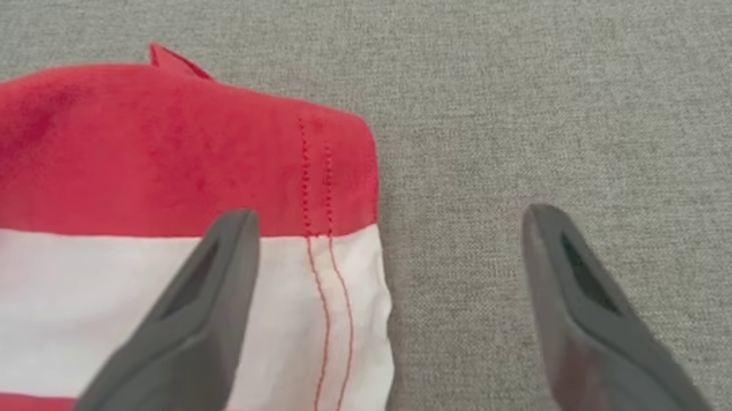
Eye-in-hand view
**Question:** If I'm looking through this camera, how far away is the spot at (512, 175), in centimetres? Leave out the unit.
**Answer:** 19.0

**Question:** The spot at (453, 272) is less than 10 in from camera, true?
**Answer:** yes

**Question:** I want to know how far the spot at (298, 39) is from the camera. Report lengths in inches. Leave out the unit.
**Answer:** 9.3

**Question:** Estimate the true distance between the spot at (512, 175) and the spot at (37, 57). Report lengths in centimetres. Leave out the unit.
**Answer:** 17.9

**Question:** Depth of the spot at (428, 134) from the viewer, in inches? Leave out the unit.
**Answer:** 8.0

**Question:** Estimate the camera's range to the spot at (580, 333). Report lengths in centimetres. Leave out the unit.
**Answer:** 8.3

